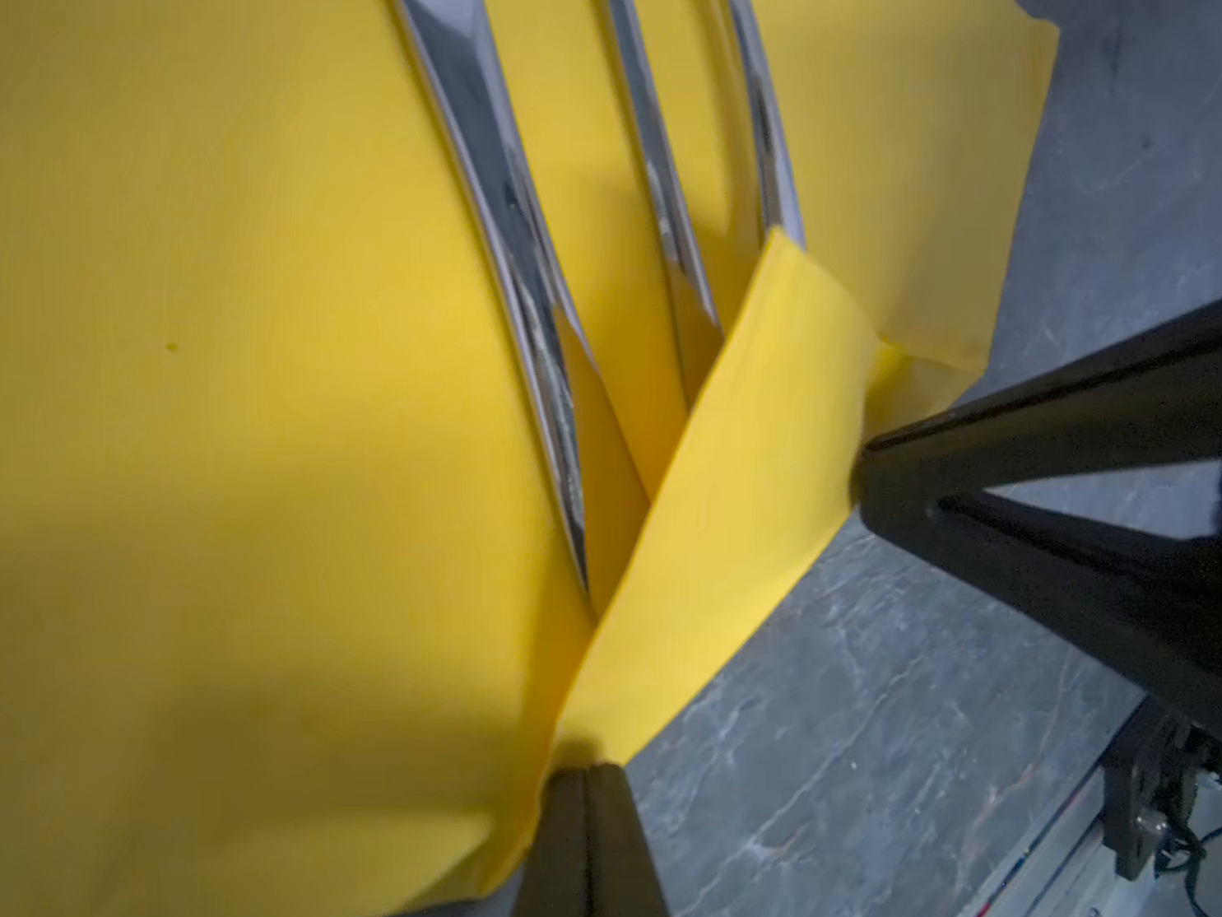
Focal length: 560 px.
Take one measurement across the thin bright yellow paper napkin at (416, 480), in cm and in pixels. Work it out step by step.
Physical size ≈ 11.4 cm
Endpoints: (416, 56), (416, 908)
Apparent size = 908 - 56 = 852 px
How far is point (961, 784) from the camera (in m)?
0.175
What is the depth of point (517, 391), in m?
0.084
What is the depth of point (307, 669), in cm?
7.5
